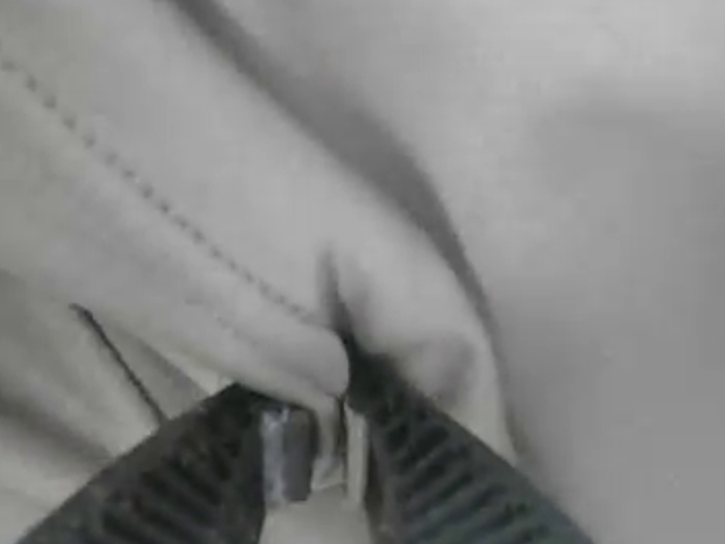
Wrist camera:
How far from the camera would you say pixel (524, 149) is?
About 13.9 centimeters.
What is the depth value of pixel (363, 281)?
Its depth is about 13.9 centimeters.
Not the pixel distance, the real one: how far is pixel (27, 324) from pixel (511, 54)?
About 8.4 centimeters, straight-line.
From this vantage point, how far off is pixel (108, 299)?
It's roughly 13.8 centimeters from the lens.
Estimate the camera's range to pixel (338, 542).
I'd estimate 15.7 centimeters.
